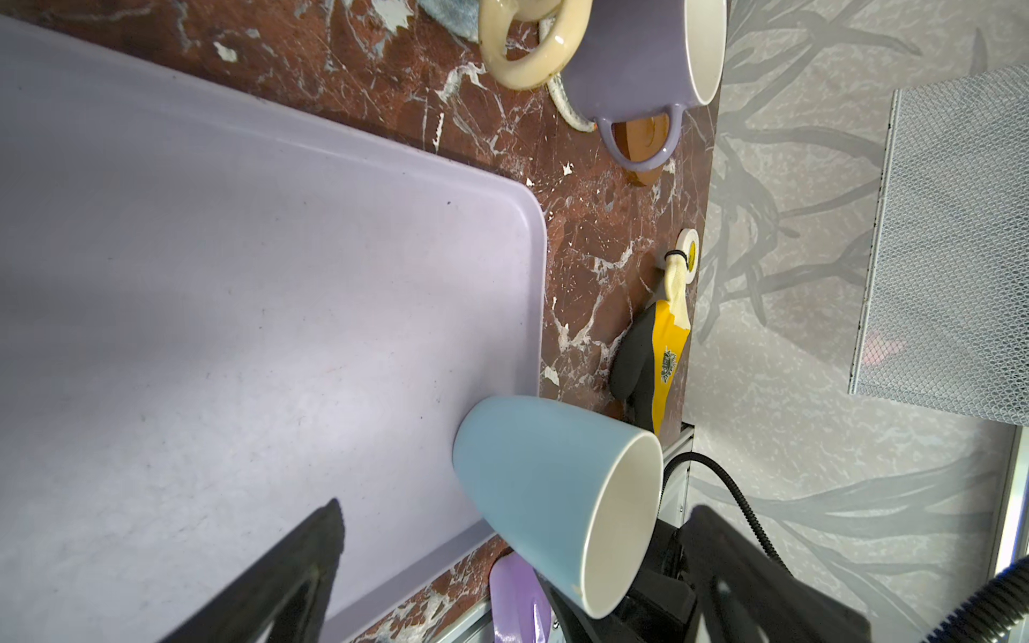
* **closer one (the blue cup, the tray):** The tray
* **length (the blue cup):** 11.9 centimetres
